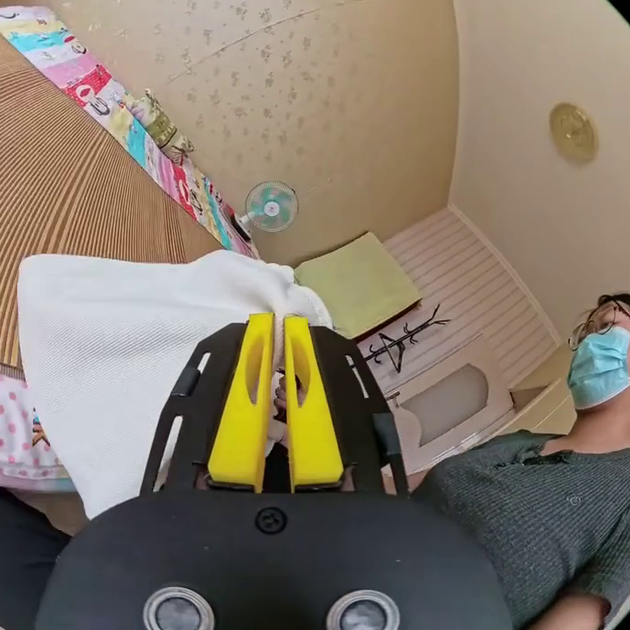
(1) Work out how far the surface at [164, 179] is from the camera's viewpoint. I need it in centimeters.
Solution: 95.1 centimeters
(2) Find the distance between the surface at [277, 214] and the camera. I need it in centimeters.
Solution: 187.6 centimeters
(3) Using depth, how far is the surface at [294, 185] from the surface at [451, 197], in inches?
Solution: 97.7 inches
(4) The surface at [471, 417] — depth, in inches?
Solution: 94.2 inches
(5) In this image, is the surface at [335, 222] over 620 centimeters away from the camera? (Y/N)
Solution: N
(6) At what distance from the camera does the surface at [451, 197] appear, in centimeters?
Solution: 322.5 centimeters
